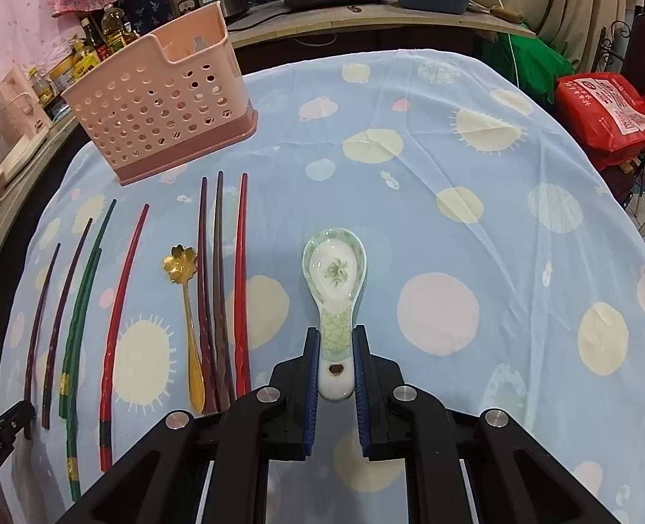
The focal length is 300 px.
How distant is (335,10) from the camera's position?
1.765 feet

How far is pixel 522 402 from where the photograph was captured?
11.5cm

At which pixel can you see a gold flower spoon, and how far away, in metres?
(181, 263), 0.197 metres

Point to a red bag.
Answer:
(604, 109)

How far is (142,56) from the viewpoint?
7.07 inches

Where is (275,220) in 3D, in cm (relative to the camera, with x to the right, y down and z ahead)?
(-3.4, -3.0, 21.0)

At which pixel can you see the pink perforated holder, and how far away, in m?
(158, 104), 0.227 m

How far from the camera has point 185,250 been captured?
0.200 meters

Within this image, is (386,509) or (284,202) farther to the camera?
(284,202)

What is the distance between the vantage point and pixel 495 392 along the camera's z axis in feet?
0.400

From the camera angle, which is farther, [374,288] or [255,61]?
[255,61]

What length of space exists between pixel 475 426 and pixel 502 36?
3.042ft

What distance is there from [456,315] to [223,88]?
0.879ft

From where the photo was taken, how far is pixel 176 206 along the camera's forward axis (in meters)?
0.245

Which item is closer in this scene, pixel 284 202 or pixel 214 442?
pixel 214 442

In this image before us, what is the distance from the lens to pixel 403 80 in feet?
0.929

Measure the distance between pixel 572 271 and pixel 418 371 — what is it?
0.123 m

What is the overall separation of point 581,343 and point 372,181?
181 millimetres

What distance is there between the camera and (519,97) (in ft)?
0.797

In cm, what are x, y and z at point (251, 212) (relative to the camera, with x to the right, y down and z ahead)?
(-5.4, -3.7, 21.9)

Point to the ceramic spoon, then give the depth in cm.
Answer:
(335,268), 15.3 cm
